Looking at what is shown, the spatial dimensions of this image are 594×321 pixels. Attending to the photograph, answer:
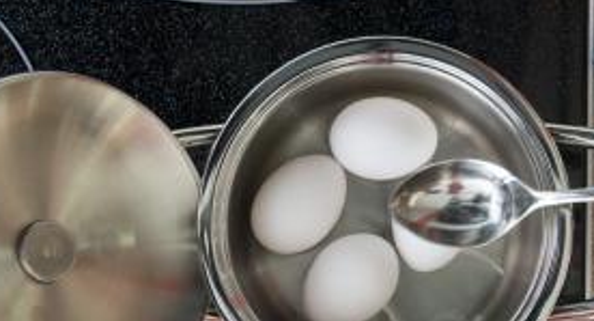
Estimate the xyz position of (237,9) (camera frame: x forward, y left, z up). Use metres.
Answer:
(0.77, 0.04, 0.10)

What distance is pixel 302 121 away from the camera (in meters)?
0.71

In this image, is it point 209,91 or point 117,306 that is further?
point 209,91

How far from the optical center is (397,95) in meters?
0.71

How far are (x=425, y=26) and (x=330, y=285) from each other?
20 cm

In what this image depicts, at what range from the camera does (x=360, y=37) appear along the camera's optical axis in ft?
2.37

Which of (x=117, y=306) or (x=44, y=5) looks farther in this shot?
(x=44, y=5)

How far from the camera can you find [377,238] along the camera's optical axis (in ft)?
2.34

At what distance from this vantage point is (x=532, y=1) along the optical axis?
2.48 ft

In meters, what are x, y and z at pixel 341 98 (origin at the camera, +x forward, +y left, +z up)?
(0.71, -0.03, 0.04)

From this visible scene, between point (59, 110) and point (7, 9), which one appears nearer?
point (59, 110)

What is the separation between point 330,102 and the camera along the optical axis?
0.71m

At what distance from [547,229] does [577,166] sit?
10 centimetres

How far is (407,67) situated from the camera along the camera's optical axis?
68cm

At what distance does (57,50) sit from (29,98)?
166 mm

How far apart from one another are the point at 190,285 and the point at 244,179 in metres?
0.08

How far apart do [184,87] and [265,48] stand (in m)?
0.06

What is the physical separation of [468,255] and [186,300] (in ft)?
0.61

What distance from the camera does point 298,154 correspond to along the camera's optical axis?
2.34 ft

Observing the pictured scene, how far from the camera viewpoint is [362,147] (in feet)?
2.29

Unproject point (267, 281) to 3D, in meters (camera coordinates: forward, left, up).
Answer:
(0.71, 0.02, -0.08)
